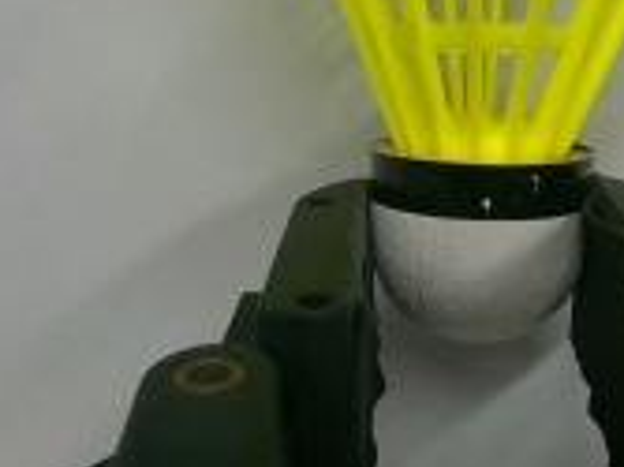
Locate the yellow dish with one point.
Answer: not in this picture
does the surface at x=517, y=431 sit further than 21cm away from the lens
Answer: no
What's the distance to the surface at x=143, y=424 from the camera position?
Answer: 6.7cm
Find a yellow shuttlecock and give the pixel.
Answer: x=480, y=267
